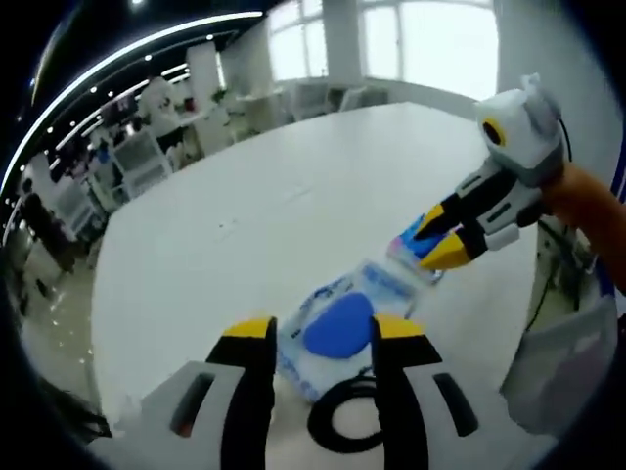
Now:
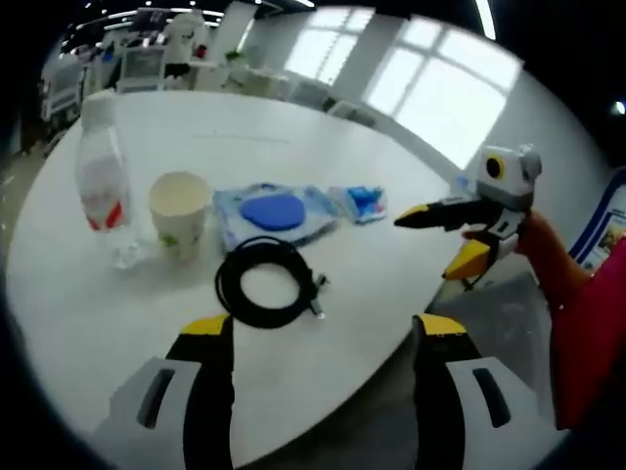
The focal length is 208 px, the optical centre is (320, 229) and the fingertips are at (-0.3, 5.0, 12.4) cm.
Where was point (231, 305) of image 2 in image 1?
[324, 442]
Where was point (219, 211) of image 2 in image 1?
[282, 360]
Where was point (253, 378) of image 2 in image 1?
out of view
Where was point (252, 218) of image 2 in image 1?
[321, 351]
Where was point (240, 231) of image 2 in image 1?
[314, 376]
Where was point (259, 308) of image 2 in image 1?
[354, 441]
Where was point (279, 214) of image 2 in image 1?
[348, 331]
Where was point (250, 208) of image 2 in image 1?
[315, 338]
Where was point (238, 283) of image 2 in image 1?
[330, 424]
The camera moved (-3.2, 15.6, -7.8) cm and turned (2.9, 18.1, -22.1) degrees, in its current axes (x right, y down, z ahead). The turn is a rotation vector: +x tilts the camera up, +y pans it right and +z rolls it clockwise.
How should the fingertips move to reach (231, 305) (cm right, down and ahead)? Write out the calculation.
In image 1: (324, 442)
Lens distortion: too large to triangulate
Depth by eye ≈ 18.5 cm
Right of the camera ≈ -9.0 cm
Down from the camera ≈ 7.6 cm
From the fingertips = (right, down, depth) - fingertips = (-9.0, 7.6, 18.5) - (-0.3, 5.0, 12.4) = (-8.7, 2.6, 6.1) cm
Between the fingers? no
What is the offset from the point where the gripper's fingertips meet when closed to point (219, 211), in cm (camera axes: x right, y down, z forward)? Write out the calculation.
In image 1: (282, 360)
Lens distortion: too large to triangulate
Depth by eye ≈ 24.1 cm
Right of the camera ≈ -12.8 cm
Down from the camera ≈ -2.4 cm
From the fingertips = (right, down, depth) - fingertips = (-12.8, -2.4, 24.1) - (-0.3, 5.0, 12.4) = (-12.5, -7.4, 11.7) cm
Between the fingers? no
